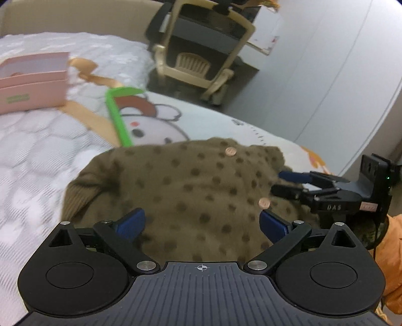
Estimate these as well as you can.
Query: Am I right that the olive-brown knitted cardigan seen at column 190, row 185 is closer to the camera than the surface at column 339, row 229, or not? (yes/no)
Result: No.
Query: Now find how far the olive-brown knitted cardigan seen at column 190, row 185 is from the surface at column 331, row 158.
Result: Roughly 92.9 cm.
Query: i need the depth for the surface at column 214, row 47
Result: Roughly 91.8 cm.
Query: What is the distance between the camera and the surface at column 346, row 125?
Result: Roughly 73.0 cm.
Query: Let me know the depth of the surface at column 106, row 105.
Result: Roughly 29.9 cm.
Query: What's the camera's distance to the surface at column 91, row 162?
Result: Roughly 17.1 cm.
